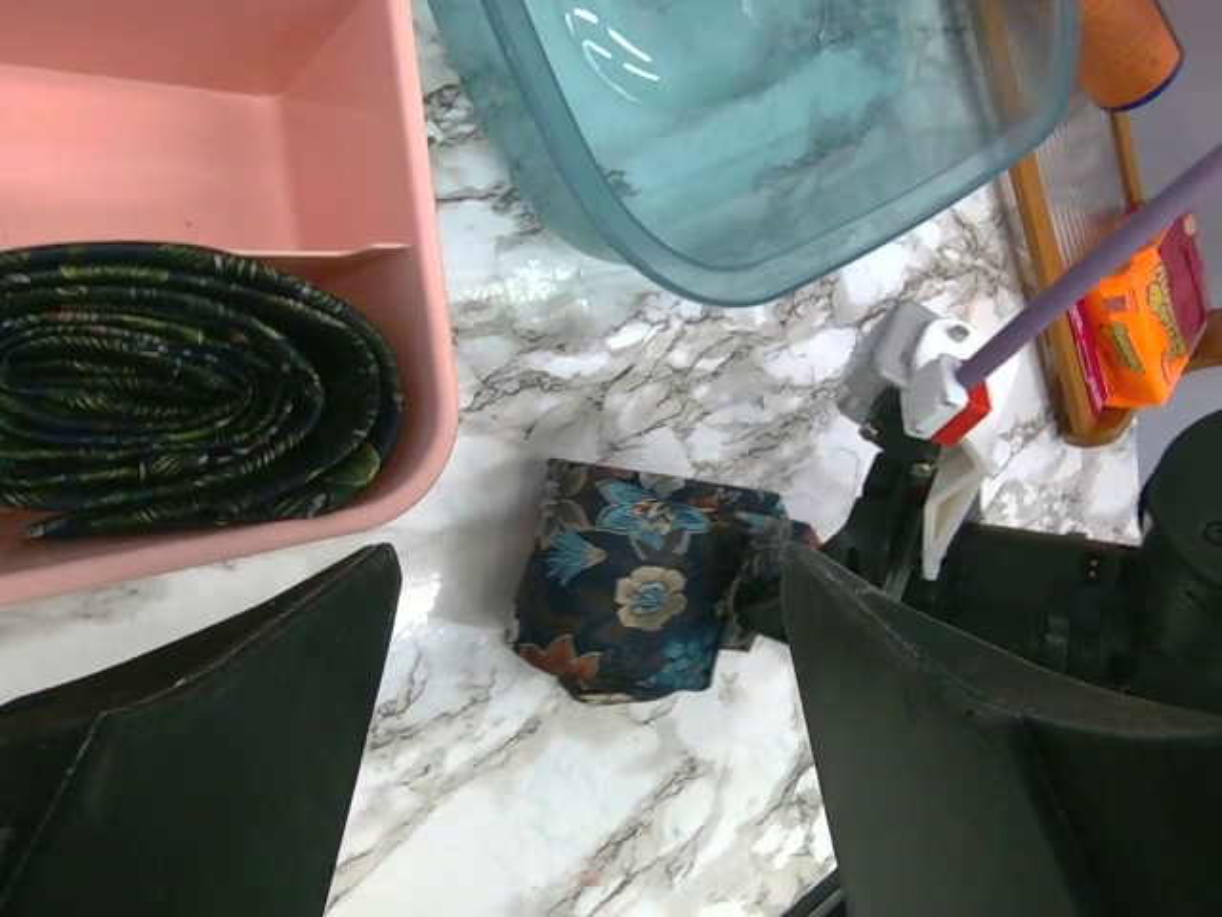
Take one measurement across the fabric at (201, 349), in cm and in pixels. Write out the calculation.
True span ≈ 5.8 cm
Edge pixels: (201, 249), (201, 526)
Span in pixels = 526 − 249 = 277 px
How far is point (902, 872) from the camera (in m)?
0.088
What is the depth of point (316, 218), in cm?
22.3
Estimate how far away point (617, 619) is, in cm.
26.1
